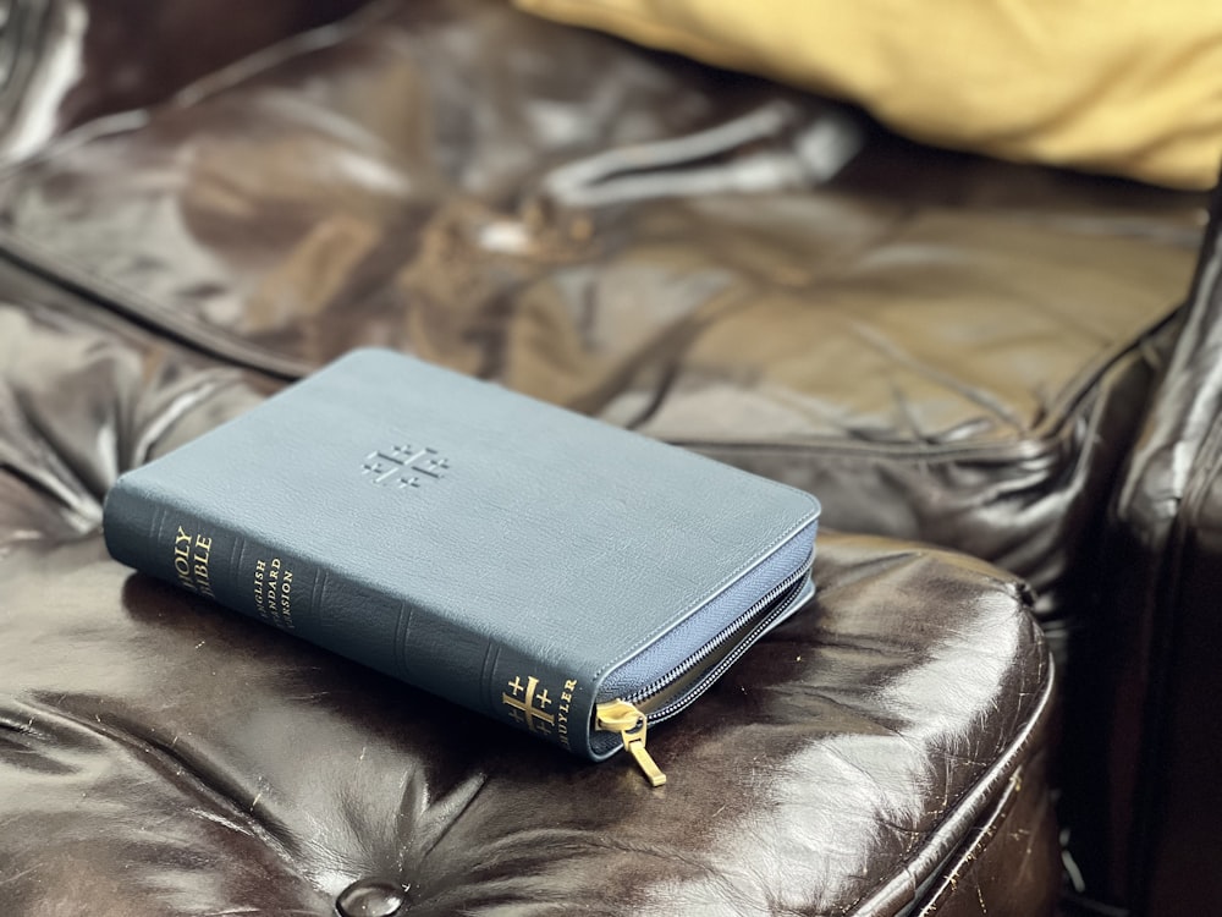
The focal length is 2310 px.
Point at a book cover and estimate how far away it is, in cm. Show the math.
Location: (475, 541)
Endpoints: (119, 482), (808, 594)
Size in the image = sqrt((808 - 119)^2 + (594 - 482)^2) = 698 px
Real size: about 22.2 cm
Distance = focal length * real size / size in the image = 2310 * 22.2 / 698 = 73.5 cm
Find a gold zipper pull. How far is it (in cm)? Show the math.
Location: (629, 735)
Endpoints: (607, 703), (662, 783)
Size in the image = sqrt((662 - 607)^2 + (783 - 703)^2) = 97 px
Real size: about 2.8 cm
Distance = focal length * real size / size in the image = 2310 * 2.8 / 97 = 66.7 cm
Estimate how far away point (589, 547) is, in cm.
72.3
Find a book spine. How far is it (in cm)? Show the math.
Location: (345, 616)
Endpoints: (106, 510), (587, 723)
Size in the image = sqrt((587 - 106)^2 + (723 - 510)^2) = 526 px
Real size: about 16.2 cm
Distance = focal length * real size / size in the image = 2310 * 16.2 / 526 = 71.1 cm
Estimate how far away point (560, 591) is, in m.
0.702
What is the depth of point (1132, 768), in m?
0.845
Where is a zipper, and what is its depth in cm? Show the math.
Location: (638, 701)
Endpoints: (621, 740), (812, 561)
Size in the image = sqrt((812 - 621)^2 + (740 - 561)^2) = 262 px
Real size: about 7.8 cm
Distance = focal length * real size / size in the image = 2310 * 7.8 / 262 = 68.8 cm
